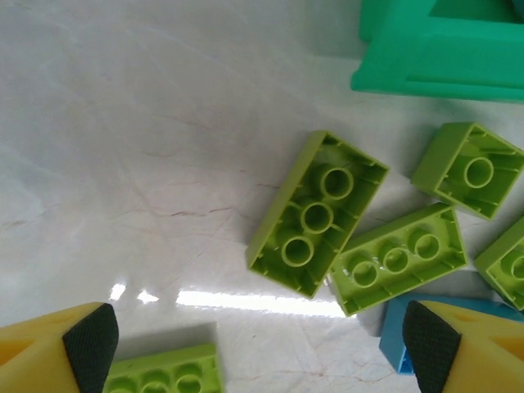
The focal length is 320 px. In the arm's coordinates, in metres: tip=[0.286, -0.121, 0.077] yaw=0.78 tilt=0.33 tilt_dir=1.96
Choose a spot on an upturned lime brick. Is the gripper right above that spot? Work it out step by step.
Upturned lime brick: at (318, 214)
Spot straight below the gripper: (246, 266)
Gap right in the image ≈ 0.031 m
Gap up in the image ≈ 0.020 m
Image right, in the arm's axes = (cos(yaw), sin(yaw)) = (cos(0.78), sin(0.78)) = (0.711, 0.703)
Image up, in the arm's axes = (-sin(yaw), cos(yaw)) = (-0.703, 0.711)
Move = gap right × image right + gap up × image up = 0.031 × (0.711, 0.703) + 0.020 × (-0.703, 0.711) = (0.008, 0.036) m
New position = tip + move = (0.286, -0.121) + (0.008, 0.036) = (0.294, -0.085) m
Length of the move = √(0.008² + 0.036²) = 0.037 m
Lined up (within 0.02 m)? 0.037 ≥ 0.02, so no
